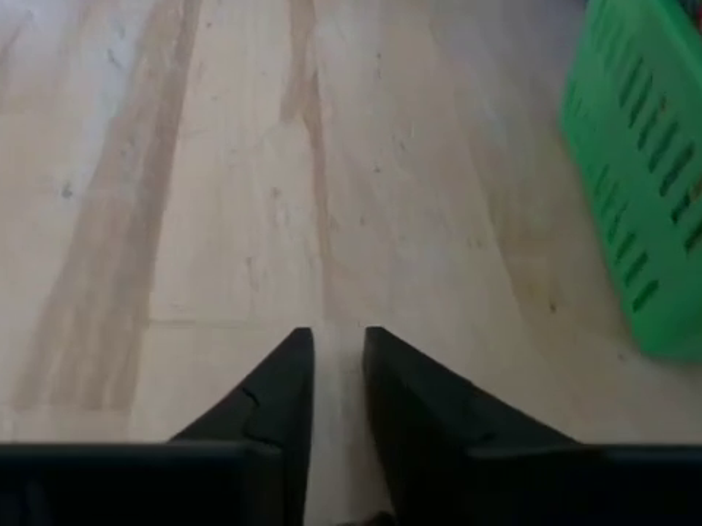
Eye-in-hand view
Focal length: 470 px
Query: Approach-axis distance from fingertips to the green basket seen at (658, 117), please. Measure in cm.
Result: 2.5
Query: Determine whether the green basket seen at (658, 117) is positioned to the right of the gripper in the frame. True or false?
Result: True
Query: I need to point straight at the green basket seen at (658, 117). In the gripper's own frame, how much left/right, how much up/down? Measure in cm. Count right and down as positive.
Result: [8.0, -4.9]
